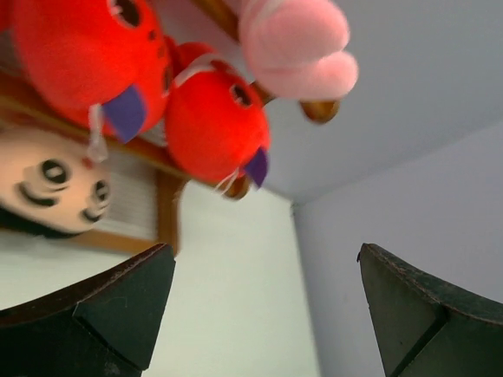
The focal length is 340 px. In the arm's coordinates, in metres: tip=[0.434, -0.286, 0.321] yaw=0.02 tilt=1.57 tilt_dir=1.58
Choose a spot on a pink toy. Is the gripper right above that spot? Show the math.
Pink toy: at (293, 39)
Going straight down, the gripper lands at: (16, 370)
Offset right in the picture ≈ -0.013 m, after correcting for the viewing angle (in raw pixels, the point is right of the landing spot)
Offset up in the picture ≈ 0.134 m
Picture right, in the arm's axes = (cos(yaw), sin(yaw)) = (cos(0.02), sin(0.02)) = (1.000, 0.020)
Picture up, in the arm's axes = (-sin(yaw), cos(yaw)) = (-0.020, 1.000)
Move = offset right × picture right + offset up × picture up = -0.013 × (1.000, 0.020) + 0.134 × (-0.020, 1.000) = (-0.016, 0.134) m
Goal = tip + move = (0.434, -0.286) + (-0.016, 0.134) = (0.418, -0.152) m
Length of the move = √((-0.016)² + 0.134²) = 0.135 m
Lined up (within 0.02 m)? 0.135 ≥ 0.02, so no
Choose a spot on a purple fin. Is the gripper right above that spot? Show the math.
Purple fin: at (126, 110)
Going straight down, the gripper lands at: (16, 370)
Offset right in the picture ≈ -0.058 m, after correcting for the viewing angle (in raw pixels, the point is right of the landing spot)
Offset up in the picture ≈ 0.115 m
Picture right, in the arm's axes = (cos(yaw), sin(yaw)) = (cos(0.02), sin(0.02)) = (1.000, 0.020)
Picture up, in the arm's axes = (-sin(yaw), cos(yaw)) = (-0.020, 1.000)
Move = offset right × picture right + offset up × picture up = -0.058 × (1.000, 0.020) + 0.115 × (-0.020, 1.000) = (-0.060, 0.114) m
Goal = tip + move = (0.434, -0.286) + (-0.060, 0.114) = (0.374, -0.172) m
Length of the move = √((-0.060)² + 0.114²) = 0.129 m
Lined up (within 0.02 m)? 0.129 ≥ 0.02, so no
